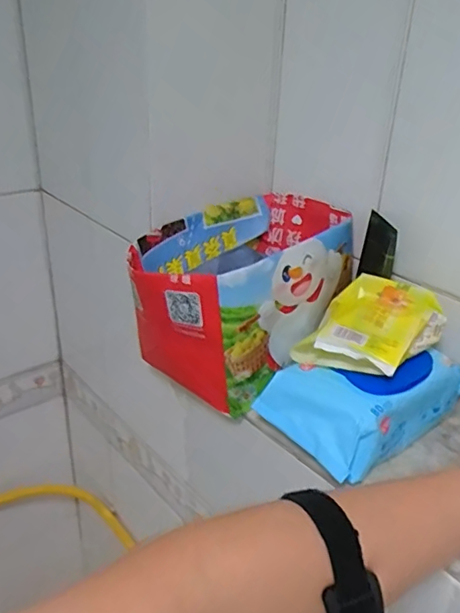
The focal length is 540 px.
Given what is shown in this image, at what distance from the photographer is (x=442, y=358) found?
498mm

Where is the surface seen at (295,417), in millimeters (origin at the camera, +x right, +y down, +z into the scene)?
(54, 92, 446)

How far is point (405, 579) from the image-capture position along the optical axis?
0.31 meters

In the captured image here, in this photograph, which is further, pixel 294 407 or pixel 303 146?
pixel 303 146

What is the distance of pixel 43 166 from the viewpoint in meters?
0.81

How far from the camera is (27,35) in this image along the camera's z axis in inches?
26.85

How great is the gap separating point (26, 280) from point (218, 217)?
1.271 feet

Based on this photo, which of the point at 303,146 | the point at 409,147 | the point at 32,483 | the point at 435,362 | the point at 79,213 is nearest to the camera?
the point at 435,362

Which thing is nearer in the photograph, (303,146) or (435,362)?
(435,362)

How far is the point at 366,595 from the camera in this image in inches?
11.19

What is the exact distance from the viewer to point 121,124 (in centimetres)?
74.9

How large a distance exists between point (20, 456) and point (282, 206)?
25.40 inches

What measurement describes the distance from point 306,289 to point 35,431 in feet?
2.10

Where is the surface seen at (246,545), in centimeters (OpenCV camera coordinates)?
(0.8, 11.8, 26.8)

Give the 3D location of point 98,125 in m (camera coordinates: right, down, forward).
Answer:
(-0.187, -0.258, 0.763)

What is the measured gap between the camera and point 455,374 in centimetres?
49.7

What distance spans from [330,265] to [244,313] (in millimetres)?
120

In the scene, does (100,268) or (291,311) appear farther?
(100,268)

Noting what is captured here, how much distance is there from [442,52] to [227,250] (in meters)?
0.30

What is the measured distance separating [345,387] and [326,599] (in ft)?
0.66

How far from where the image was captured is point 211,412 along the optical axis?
2.098 ft

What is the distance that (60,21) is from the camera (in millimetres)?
642

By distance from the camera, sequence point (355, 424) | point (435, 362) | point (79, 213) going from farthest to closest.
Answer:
point (79, 213) → point (435, 362) → point (355, 424)
